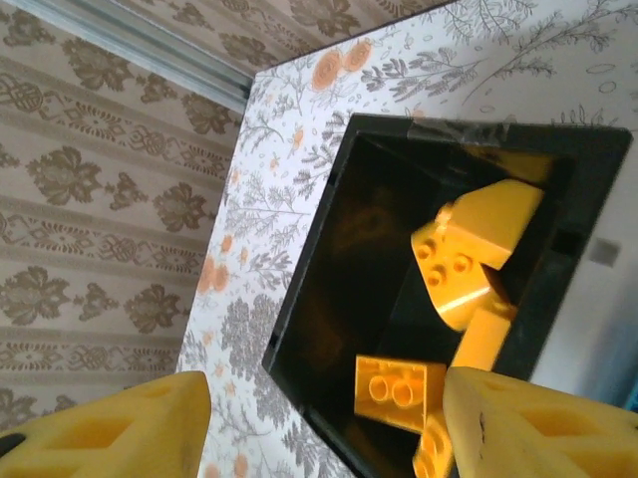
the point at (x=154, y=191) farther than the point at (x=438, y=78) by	24.4 cm
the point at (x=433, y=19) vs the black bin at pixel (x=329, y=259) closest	The black bin at pixel (x=329, y=259)
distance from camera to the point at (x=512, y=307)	17.7 cm
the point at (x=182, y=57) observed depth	47.8 cm
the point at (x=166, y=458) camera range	7.1 cm
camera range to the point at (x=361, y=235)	21.1 cm
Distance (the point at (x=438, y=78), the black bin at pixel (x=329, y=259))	15.3 cm
